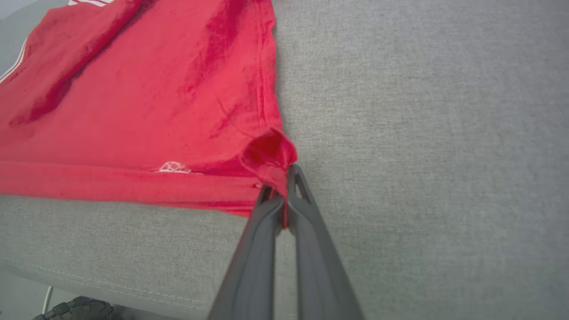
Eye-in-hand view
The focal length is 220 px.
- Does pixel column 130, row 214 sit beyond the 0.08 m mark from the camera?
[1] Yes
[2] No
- [1]
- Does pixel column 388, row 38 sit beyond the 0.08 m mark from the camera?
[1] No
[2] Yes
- [2]
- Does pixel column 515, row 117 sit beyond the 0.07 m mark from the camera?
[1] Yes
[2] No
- [1]
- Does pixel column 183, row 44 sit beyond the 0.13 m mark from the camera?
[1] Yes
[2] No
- [1]
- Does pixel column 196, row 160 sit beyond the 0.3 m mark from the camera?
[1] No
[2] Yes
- [1]
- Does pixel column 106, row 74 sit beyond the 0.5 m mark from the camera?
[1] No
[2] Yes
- [1]
